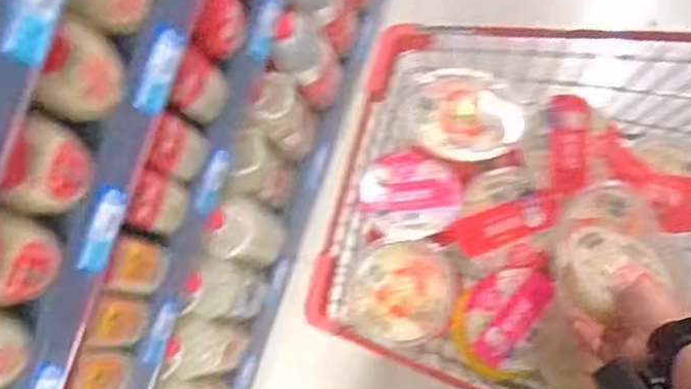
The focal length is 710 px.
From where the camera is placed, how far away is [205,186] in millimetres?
1110

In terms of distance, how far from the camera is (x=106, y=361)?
987mm

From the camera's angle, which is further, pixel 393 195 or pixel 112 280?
pixel 112 280

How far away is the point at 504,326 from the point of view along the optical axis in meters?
0.82

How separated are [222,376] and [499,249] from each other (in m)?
0.69

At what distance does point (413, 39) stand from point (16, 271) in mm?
489

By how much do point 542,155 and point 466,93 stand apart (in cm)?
12.4

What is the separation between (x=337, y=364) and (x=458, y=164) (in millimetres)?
1005

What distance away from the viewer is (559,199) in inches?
34.60

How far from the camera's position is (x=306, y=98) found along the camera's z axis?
1.32m

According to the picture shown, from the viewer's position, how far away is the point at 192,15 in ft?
3.00

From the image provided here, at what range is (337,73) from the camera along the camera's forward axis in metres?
1.39

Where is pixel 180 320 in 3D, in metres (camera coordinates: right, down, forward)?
(-0.259, 0.203, 1.135)

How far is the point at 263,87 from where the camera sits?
3.872 ft

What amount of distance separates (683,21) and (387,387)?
4.399ft

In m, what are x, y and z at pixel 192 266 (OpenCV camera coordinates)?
(-0.235, 0.116, 1.128)

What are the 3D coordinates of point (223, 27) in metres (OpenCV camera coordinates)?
(-0.164, -0.225, 1.045)

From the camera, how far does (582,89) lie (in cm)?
90.4
